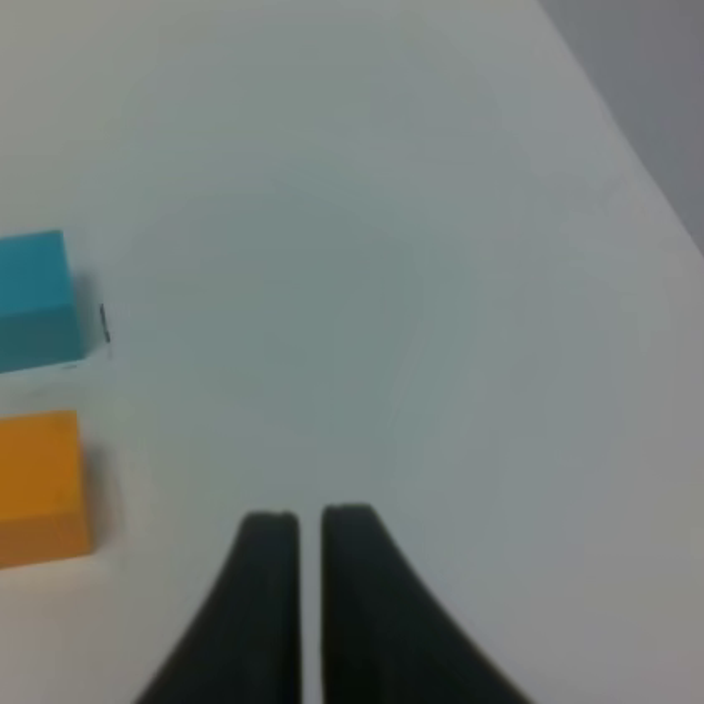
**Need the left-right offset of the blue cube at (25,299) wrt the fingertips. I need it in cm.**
Left 9.0 cm.

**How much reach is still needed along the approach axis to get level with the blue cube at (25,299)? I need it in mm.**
275 mm.

